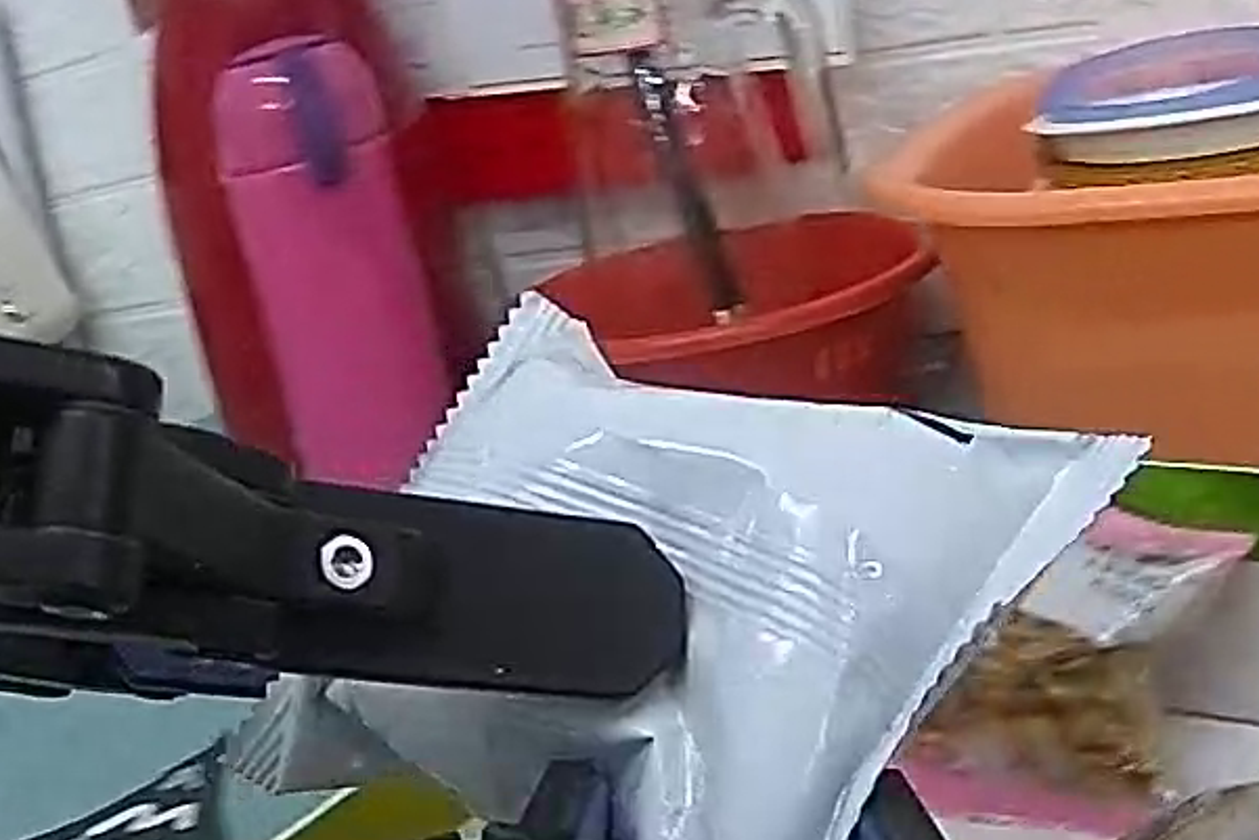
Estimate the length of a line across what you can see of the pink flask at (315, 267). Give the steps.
Physical span ≈ 6.3 cm
Edges: (252, 284), (414, 243)
Span in the image = √((414 - 252)² + (284 - 243)²) = 167 px
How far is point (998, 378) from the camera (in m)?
0.474
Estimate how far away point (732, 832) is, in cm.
12.4
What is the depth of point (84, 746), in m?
0.482
